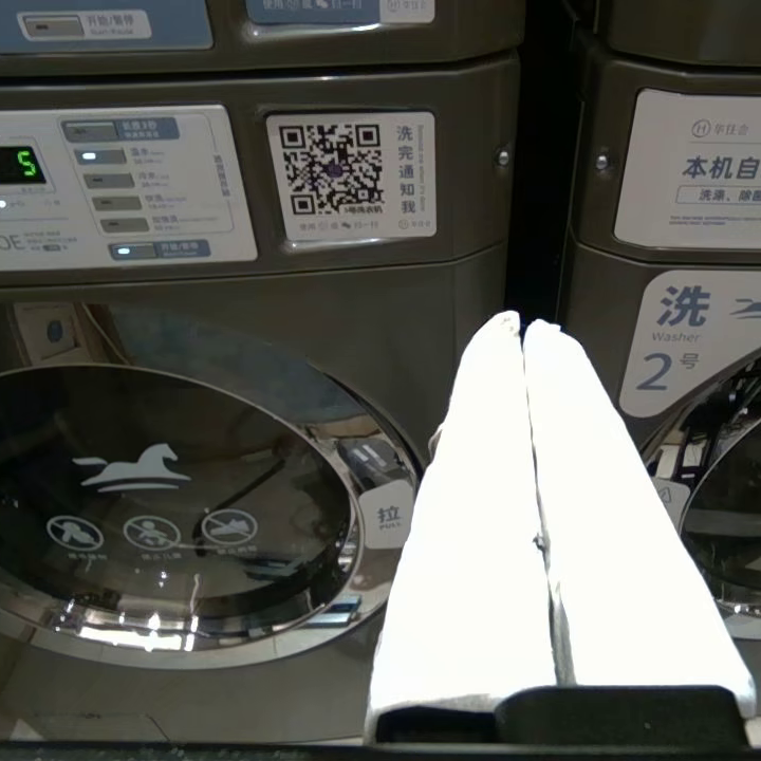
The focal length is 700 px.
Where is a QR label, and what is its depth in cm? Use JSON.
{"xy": [352, 156], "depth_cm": 43.6}
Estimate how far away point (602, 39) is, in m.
0.42
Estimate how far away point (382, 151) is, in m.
0.43
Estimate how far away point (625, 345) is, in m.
0.55
